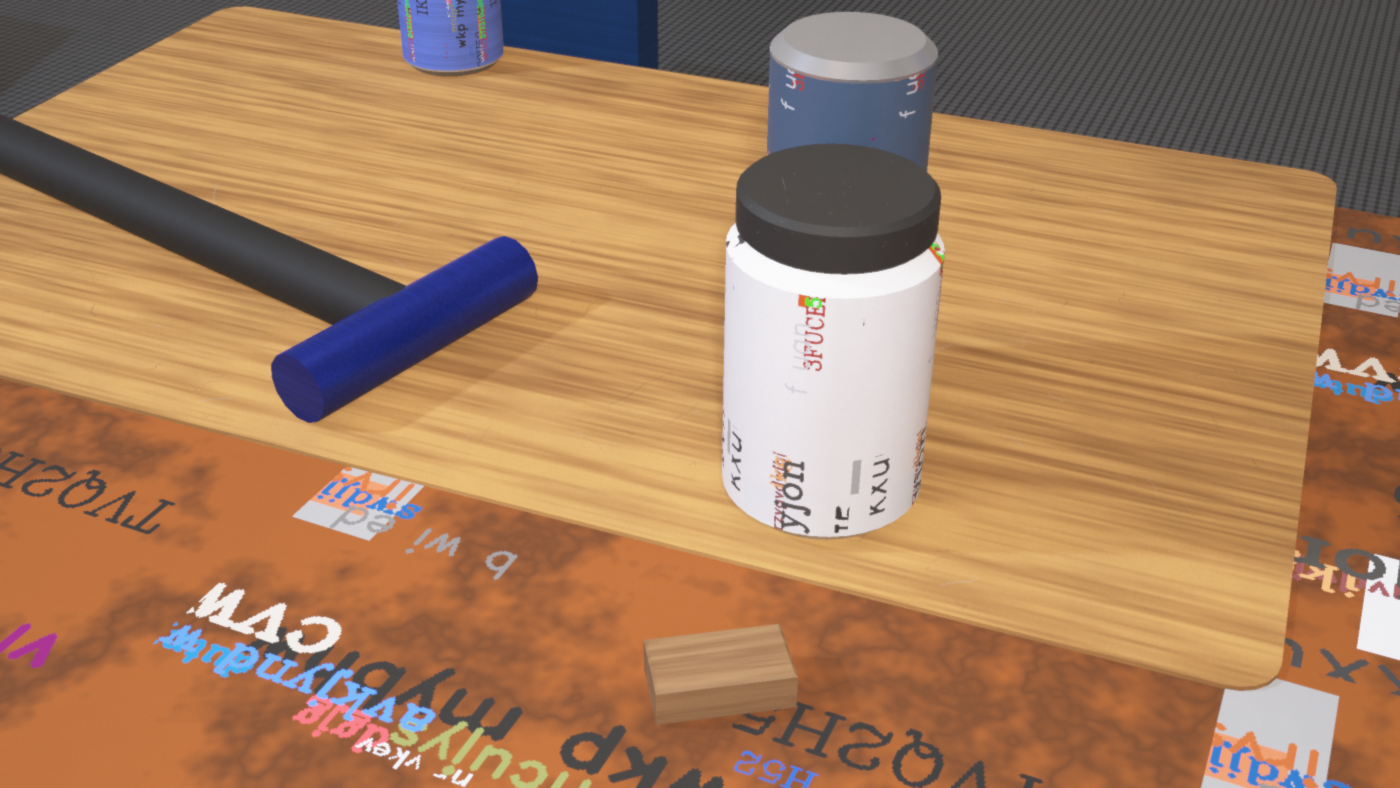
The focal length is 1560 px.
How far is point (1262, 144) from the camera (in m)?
2.354
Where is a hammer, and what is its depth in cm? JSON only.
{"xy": [287, 273], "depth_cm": 59.7}
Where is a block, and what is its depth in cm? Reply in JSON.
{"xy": [719, 674], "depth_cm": 42.8}
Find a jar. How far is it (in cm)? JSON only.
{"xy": [830, 338], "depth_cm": 44.8}
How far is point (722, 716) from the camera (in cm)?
43.1
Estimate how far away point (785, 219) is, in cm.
43.8
